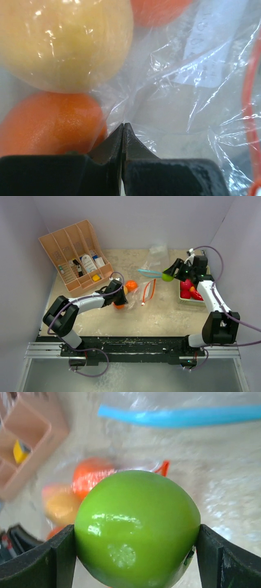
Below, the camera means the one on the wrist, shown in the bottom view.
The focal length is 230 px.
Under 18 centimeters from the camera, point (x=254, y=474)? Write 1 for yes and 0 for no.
0
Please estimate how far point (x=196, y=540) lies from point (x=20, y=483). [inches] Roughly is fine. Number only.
22
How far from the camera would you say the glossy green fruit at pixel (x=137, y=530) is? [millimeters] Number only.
112
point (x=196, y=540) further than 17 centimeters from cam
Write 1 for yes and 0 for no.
0
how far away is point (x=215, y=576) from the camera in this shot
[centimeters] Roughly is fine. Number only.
10
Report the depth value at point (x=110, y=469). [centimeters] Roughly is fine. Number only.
38
